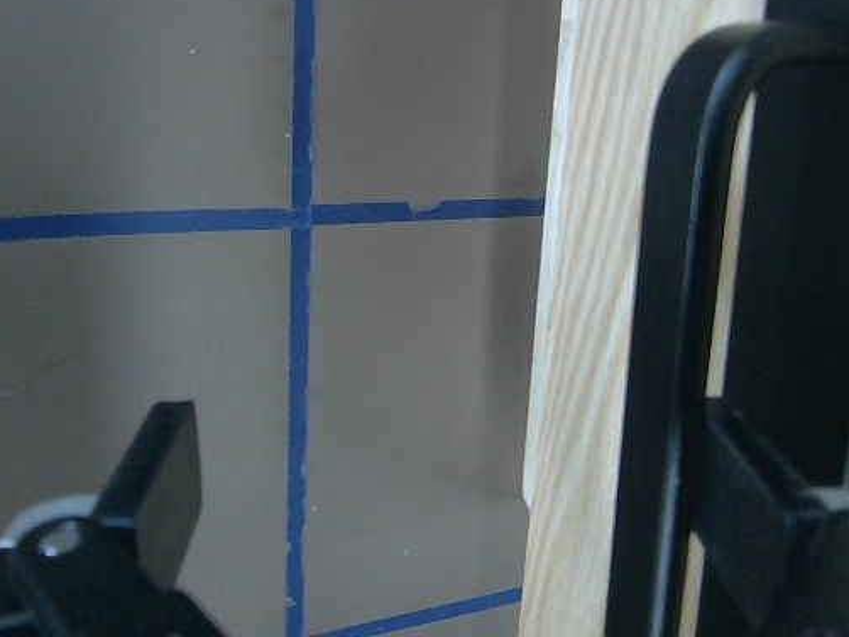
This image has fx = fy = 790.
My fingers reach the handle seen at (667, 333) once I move 36 mm to the right, 27 mm up and 24 mm back.
